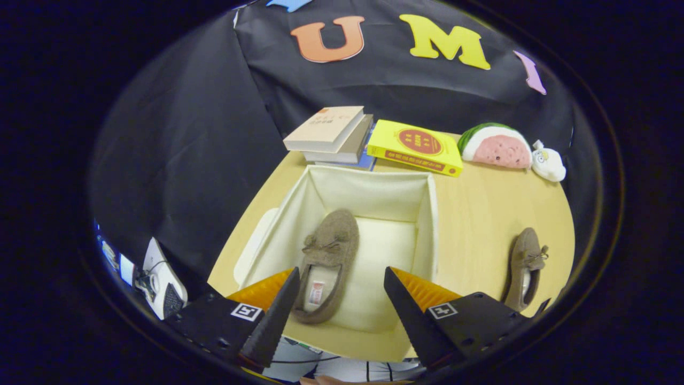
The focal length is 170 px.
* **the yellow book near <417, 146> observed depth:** 412 millimetres.
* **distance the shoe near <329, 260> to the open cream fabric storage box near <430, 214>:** 162 millimetres.
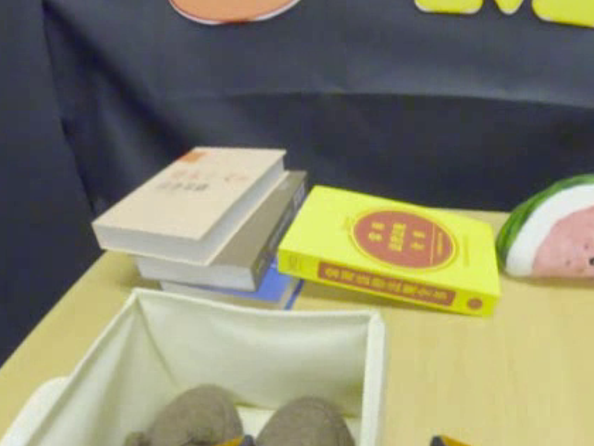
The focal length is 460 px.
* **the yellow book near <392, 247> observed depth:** 532 millimetres.
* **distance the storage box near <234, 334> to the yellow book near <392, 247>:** 277 millimetres.
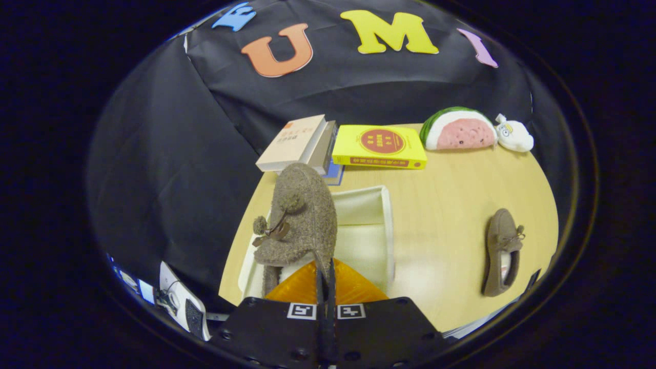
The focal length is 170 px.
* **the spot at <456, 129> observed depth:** 350 millimetres.
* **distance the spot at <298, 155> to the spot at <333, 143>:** 159 millimetres.
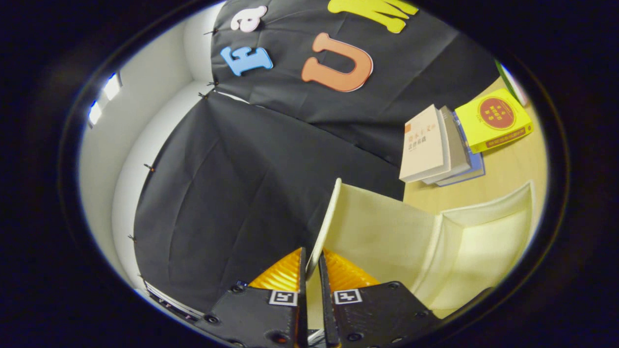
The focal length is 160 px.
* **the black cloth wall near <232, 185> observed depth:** 853 millimetres.
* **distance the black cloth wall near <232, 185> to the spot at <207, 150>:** 347 millimetres.
